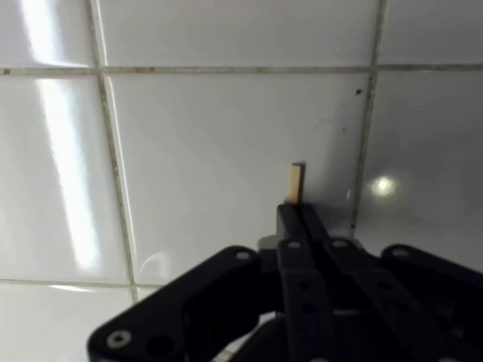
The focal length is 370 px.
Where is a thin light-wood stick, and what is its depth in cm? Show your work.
Position in the image: (295, 182)
Opposite edges: (293, 204), (299, 162)
Apparent size = √((299 - 293)² + (204 - 162)²) = 42 px
Actual size ≈ 2.0 cm
Depth = focal length · actual size / apparent size = 370 · 2.0 / 42 = 17.6 cm
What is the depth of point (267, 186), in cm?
16.7
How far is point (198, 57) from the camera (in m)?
0.15
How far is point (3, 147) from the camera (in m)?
0.17
